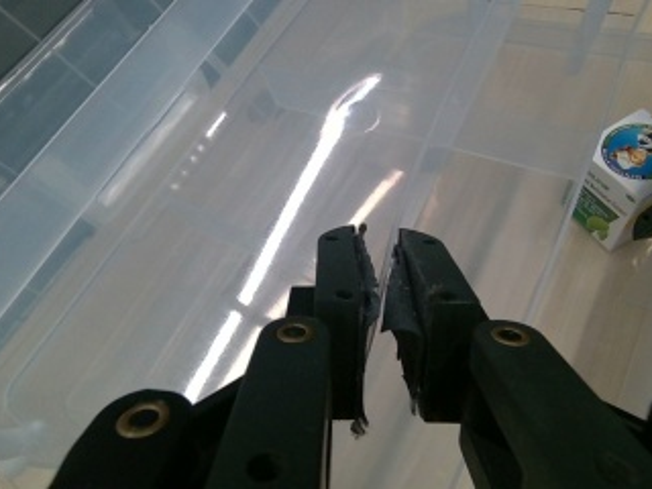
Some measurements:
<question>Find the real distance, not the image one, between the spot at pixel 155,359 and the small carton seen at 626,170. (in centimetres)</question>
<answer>33.8</answer>
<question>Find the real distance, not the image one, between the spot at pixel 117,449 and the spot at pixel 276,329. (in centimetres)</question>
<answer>2.9</answer>
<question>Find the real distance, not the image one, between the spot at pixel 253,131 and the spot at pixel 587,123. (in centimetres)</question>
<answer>28.9</answer>
